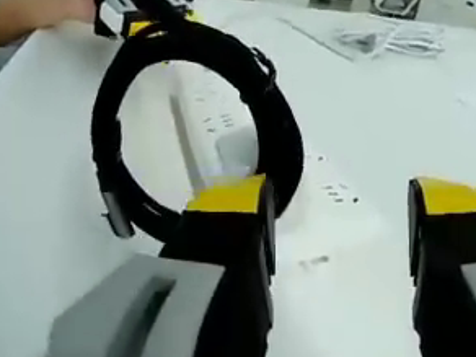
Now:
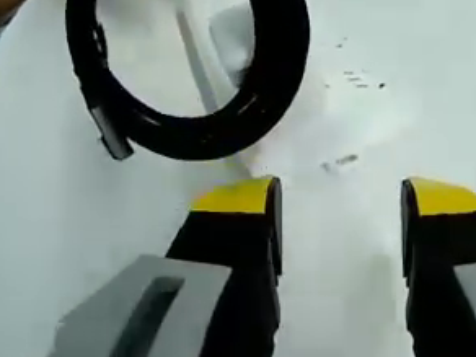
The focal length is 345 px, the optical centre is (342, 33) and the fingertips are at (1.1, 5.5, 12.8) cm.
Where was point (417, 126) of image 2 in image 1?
[386, 237]
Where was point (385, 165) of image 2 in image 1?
[356, 266]
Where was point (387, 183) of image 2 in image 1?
[356, 283]
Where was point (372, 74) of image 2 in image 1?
[348, 189]
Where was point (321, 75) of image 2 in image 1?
[305, 189]
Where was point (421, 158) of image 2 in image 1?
[390, 262]
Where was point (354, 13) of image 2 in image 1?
[337, 122]
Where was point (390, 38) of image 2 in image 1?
[368, 151]
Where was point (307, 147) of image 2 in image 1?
[287, 247]
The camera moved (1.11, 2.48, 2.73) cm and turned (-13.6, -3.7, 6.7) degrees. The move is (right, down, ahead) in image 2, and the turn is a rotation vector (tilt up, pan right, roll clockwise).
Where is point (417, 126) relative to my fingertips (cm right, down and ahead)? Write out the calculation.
Match in image 1: (386, 237)
Lens distortion: too large to triangulate
Estimated depth ≈ 19.7 cm
Right of the camera ≈ 4.5 cm
Down from the camera ≈ 5.6 cm
Offset = (right, down, depth) - fingertips = (4.5, 5.6, 19.7) - (1.1, 5.5, 12.8) = (3.4, 0.1, 6.9) cm
Between the fingers? no
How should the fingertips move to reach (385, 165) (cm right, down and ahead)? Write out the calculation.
Match in image 1: (356, 266)
Lens distortion: too large to triangulate
Estimated depth ≈ 16.9 cm
Right of the camera ≈ 2.2 cm
Down from the camera ≈ 6.9 cm
Offset = (right, down, depth) - fingertips = (2.2, 6.9, 16.9) - (1.1, 5.5, 12.8) = (1.1, 1.4, 4.1) cm
Between the fingers? no
